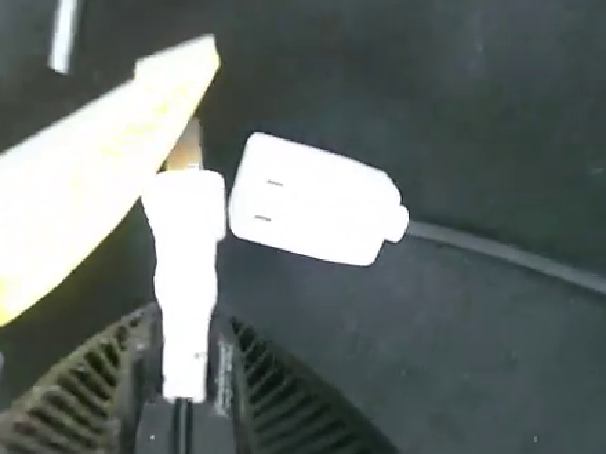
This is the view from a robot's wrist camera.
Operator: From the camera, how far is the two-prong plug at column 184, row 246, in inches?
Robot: 5.0 inches.
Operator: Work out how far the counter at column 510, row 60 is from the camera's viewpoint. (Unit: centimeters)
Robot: 18.8 centimeters.
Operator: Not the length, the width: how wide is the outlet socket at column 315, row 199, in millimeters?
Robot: 33 millimeters.
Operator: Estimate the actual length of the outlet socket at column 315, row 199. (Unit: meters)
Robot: 0.056 meters.
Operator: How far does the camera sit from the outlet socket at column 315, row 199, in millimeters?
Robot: 190 millimeters.
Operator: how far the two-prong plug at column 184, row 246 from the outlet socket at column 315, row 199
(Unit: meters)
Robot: 0.074 meters.
